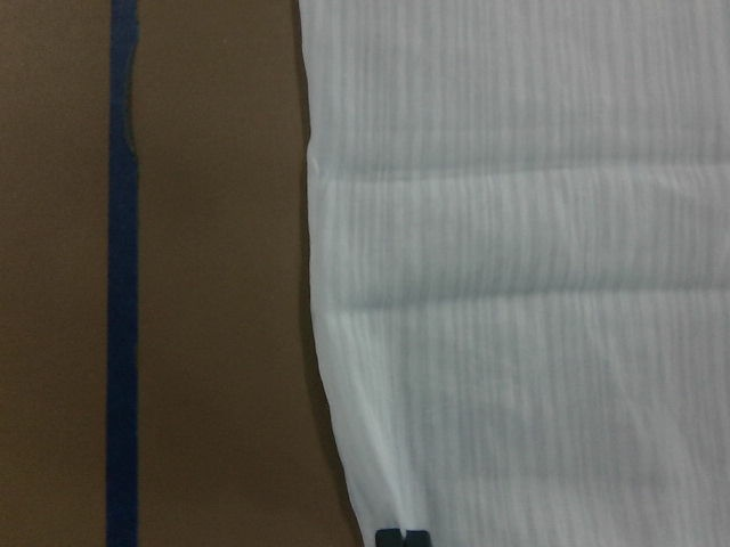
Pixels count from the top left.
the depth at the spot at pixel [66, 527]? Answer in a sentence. The z-distance from the camera to the spot at pixel [66, 527] is 16.6 cm.
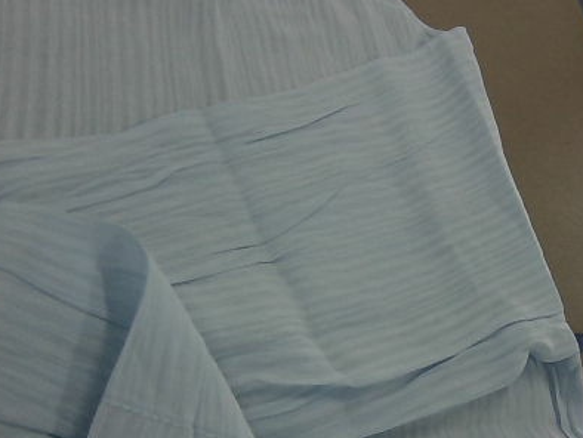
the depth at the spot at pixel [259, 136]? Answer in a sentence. The z-distance from the camera to the spot at pixel [259, 136] is 29.0 cm.
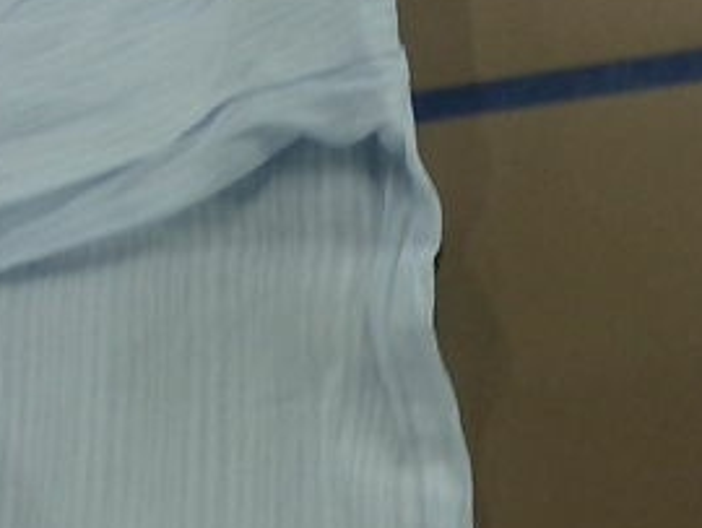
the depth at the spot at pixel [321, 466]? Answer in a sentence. The z-distance from the camera to the spot at pixel [321, 466] is 32.0 cm.
